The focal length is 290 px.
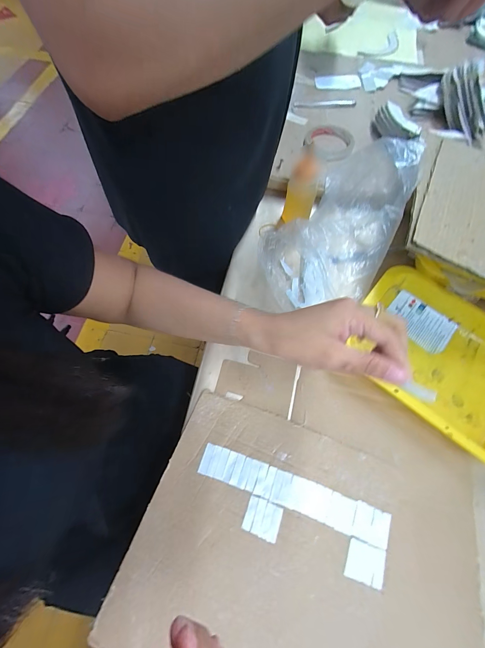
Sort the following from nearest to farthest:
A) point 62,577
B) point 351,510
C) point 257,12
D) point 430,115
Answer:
point 257,12
point 351,510
point 62,577
point 430,115

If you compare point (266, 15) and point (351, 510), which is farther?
point (351, 510)

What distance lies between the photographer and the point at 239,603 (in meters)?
0.314

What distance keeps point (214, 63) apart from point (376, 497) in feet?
1.546

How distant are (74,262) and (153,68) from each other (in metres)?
0.153

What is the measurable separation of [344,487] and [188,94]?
45.1cm

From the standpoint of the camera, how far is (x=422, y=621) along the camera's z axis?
1.021 feet

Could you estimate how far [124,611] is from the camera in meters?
0.313

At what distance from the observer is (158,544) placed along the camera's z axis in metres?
0.335

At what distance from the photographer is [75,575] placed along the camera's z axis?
40.9cm

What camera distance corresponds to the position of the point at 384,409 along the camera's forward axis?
40.0 cm

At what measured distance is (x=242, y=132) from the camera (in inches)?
13.62

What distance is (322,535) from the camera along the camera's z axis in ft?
1.116

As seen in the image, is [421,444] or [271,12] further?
[421,444]

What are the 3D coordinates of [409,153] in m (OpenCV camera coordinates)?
(0.240, -0.244, 0.417)

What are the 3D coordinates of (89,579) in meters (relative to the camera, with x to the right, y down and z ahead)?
(-0.225, 0.375, 0.427)

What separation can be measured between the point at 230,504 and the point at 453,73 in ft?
2.899

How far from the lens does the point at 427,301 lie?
0.471 meters

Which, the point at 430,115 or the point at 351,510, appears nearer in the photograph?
the point at 351,510

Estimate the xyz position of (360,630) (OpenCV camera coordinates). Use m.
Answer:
(0.125, 0.322, 0.306)

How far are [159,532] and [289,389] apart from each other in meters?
0.234

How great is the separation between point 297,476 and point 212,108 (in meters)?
0.422

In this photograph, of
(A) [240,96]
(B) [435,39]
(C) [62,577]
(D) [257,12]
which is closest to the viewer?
(D) [257,12]
